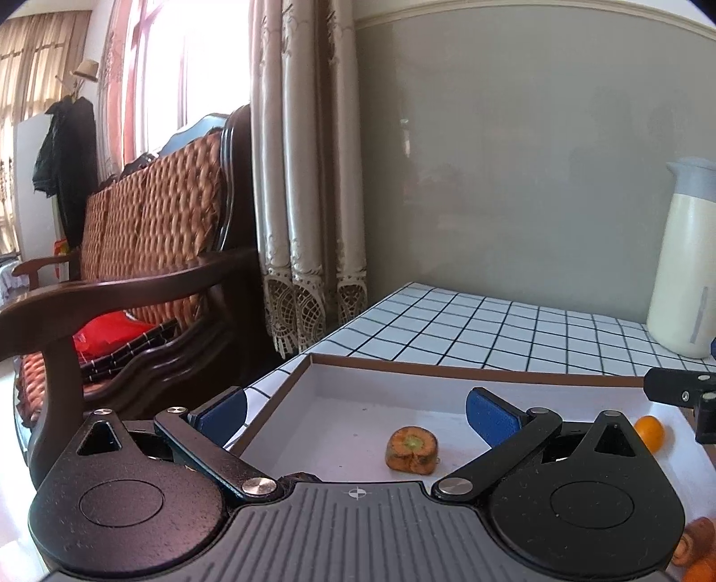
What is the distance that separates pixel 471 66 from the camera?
441 mm

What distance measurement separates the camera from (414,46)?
1.561 feet

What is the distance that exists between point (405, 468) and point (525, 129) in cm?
52.1

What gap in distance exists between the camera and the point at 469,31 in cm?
41.3

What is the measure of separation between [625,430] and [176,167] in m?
0.96

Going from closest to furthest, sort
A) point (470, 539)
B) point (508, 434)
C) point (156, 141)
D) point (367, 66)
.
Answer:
1. point (470, 539)
2. point (508, 434)
3. point (367, 66)
4. point (156, 141)

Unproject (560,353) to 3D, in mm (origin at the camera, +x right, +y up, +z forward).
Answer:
(245, -54, 348)

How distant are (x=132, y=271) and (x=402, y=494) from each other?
44.38 inches

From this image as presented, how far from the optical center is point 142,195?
906mm

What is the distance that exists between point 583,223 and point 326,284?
1.522ft

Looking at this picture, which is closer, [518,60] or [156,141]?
[518,60]

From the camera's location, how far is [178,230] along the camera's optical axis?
71.5 cm

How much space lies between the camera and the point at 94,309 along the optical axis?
1.274ft

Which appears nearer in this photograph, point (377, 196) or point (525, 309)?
point (525, 309)

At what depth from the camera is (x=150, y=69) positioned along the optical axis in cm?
114.9

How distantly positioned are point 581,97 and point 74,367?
91.1 cm

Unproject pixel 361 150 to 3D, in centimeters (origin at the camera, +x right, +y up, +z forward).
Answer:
(0.8, 28.6, 55.8)

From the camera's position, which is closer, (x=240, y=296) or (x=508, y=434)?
(x=508, y=434)

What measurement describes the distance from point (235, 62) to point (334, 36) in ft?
1.98

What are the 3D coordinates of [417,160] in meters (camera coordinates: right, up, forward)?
(0.110, 0.269, 0.555)

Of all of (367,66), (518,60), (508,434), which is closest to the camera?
(508,434)

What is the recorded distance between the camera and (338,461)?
22.3cm

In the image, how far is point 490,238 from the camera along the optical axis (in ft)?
1.74
